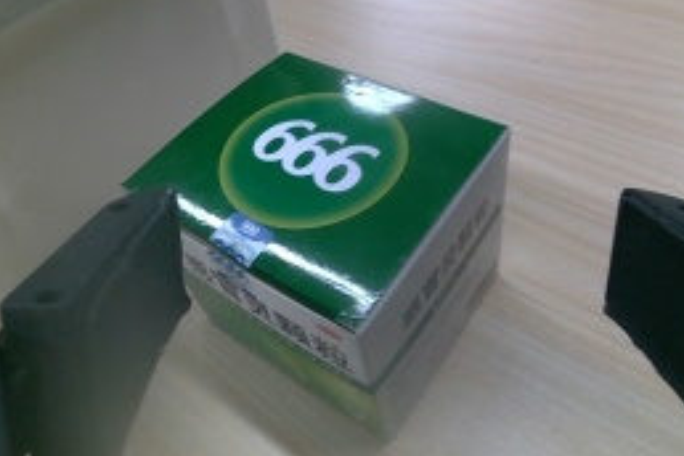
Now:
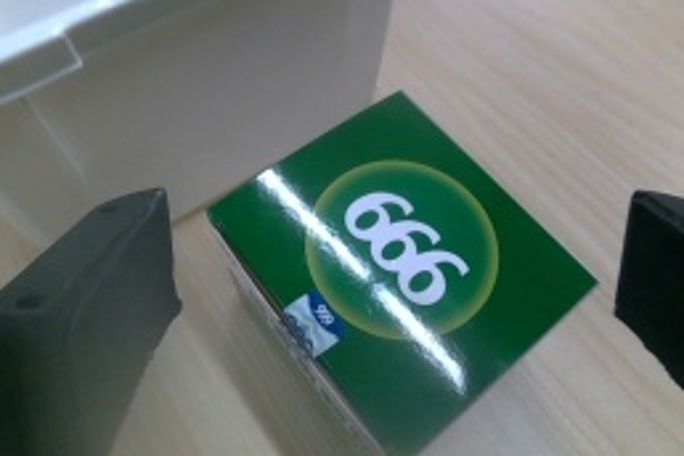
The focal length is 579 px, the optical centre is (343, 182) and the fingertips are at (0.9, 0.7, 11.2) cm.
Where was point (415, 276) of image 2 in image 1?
[329, 171]
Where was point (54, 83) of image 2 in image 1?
out of view
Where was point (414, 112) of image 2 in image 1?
[306, 61]
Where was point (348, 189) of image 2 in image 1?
[251, 129]
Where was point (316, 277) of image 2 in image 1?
[236, 202]
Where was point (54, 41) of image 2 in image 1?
out of view
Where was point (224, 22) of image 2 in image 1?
[98, 19]
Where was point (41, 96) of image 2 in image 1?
out of view
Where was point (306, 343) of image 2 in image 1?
[237, 258]
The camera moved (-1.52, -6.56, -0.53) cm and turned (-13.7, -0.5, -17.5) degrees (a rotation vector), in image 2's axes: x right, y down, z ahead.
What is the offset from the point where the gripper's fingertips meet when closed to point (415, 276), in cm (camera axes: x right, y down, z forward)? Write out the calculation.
Same point in image 1: (329, 171)
Lens distortion: small
Without the rotation = (329, 171) rotated by (13.7, 0.5, 17.5) degrees = (359, 28)
Disparity in y = 28 − 276 = -248 px
Pixels from centre = 28 − 182 = -154 px
Depth = (focal length × move down − pixels from centre × move ahead) ÷ disparity = (579 × (-6.56) − (-154) × (-0.53)) ÷ (-248) = (-3798.24 − 81.62) ÷ (-248) = -3879.86 ÷ (-248) = 15.6 cm
Right of the camera = (x − centre x) × depth ÷ focal length = (415 − 343) × 15.6 ÷ 579 = 1.9 cm
Down from the camera = (y − centre y) × depth ÷ focal length = (276 − 182) × 15.6 ÷ 579 = 2.5 cm
Offset = (right, down, depth) − fingertips = (1.9, 2.5, 15.6) − (0.9, 0.7, 11.2) = (1.0, 1.8, 4.4) cm
Would the fingertips close on that exact spot? no
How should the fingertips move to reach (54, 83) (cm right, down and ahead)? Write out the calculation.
Same point in image 1: out of view, so can't triangulate
Depth ≈ 14.4 cm
Right of the camera = (x − centre x) × depth ÷ focal length = (54 − 343) × 14.4 ÷ 579 = -7.2 cm
Down from the camera = (y − centre y) × depth ÷ focal length = (83 − 182) × 14.4 ÷ 579 = -2.5 cm
Offset = (right, down, depth) − fingertips = (-7.2, -2.5, 14.4) − (0.9, 0.7, 11.2) = (-8.1, -3.2, 3.2) cm
Would the fingertips close on that exact spot? no
